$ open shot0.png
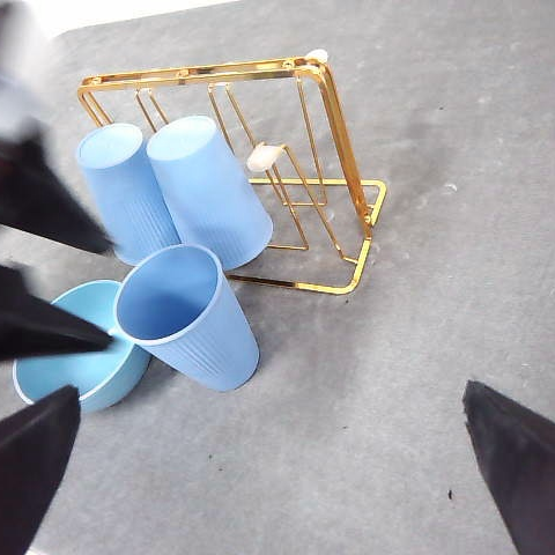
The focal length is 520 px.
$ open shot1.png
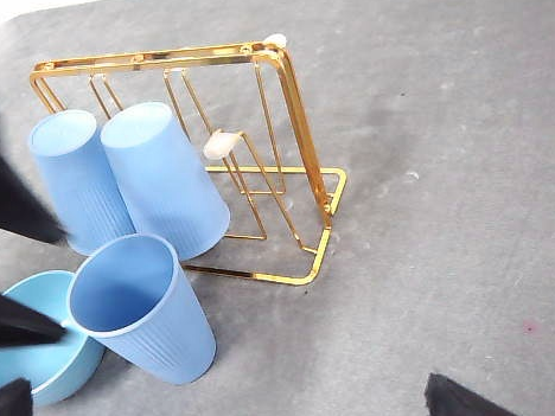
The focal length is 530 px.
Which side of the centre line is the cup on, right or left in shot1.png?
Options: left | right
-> left
